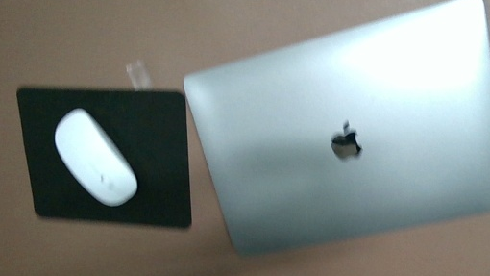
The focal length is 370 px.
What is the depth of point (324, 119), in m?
0.38
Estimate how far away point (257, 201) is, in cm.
41.5
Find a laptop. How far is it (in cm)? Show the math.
Pixel: (361, 130)
Opposite edges: (330, 35), (386, 231)
Apparent size = √((386 − 330)² + (231 − 35)²) = 204 px
Real size ≈ 21.1 cm
Distance = focal length × real size ÷ apparent size = 370 × 21.1 ÷ 204 = 38.3 cm
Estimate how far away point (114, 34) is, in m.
0.40
